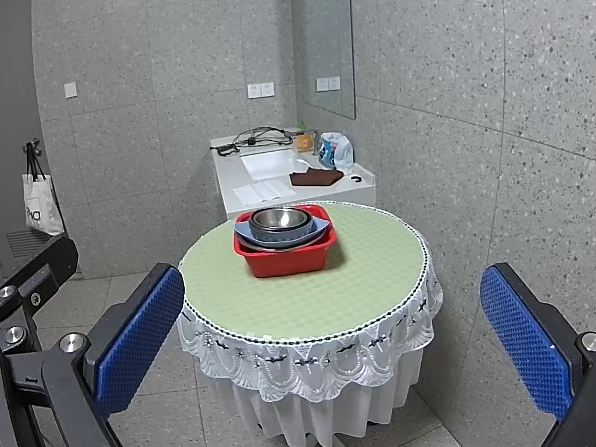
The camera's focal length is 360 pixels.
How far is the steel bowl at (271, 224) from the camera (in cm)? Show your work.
True span: about 13.3 cm
Opposite edges: (249, 224), (312, 224)
Span in pixels = 312 - 249 = 63 px
Depth = focal length * true span / span in pixels = 360 * 13.3 / 63 = 76.0 cm
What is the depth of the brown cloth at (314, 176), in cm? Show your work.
True span: about 21.3 cm
Opposite edges: (290, 176), (341, 178)
Span in pixels = sqrt((341 - 290)^2 + (178 - 176)^2) = 51 px
Depth = focal length * true span / span in pixels = 360 * 21.3 / 51 = 150.4 cm
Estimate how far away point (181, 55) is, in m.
1.942
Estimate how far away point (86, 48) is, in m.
1.720
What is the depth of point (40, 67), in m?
1.629
